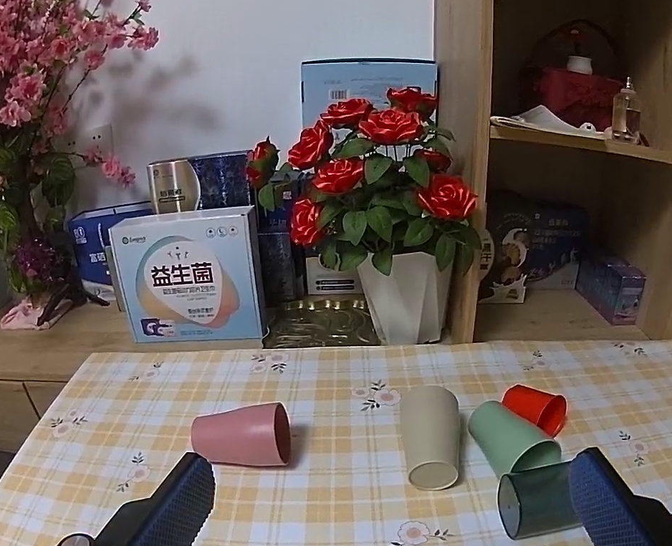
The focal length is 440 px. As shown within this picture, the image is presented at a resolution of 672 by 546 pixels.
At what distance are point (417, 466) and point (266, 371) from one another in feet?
1.051

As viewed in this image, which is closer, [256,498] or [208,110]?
[256,498]

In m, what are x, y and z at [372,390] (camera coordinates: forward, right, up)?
(0.606, 0.050, -0.165)

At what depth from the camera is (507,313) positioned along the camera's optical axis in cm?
86.0

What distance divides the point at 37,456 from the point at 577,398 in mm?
780

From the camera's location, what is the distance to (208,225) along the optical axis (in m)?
0.739

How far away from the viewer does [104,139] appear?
3.187 feet

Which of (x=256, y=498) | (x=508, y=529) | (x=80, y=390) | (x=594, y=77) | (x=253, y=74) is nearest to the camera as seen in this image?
(x=508, y=529)

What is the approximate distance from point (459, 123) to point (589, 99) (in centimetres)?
30.6

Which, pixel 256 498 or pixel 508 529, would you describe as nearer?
pixel 508 529

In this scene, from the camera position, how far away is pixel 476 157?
0.596 meters

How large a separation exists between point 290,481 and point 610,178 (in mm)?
934

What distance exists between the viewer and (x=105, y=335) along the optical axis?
863 millimetres

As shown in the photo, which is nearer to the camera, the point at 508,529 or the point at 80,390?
the point at 508,529

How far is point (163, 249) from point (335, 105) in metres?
0.388

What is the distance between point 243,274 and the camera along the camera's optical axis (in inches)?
30.30

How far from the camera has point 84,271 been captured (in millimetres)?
988

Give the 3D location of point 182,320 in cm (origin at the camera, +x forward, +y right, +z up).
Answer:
(80.3, -29.4, -8.4)

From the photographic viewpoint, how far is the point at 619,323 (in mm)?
786

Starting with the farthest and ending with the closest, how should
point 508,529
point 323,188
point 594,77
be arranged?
point 594,77 > point 323,188 > point 508,529

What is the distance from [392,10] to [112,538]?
1006mm

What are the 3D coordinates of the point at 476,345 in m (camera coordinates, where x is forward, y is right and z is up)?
(0.682, 0.227, -0.116)

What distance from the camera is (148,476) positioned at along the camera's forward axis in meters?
0.455
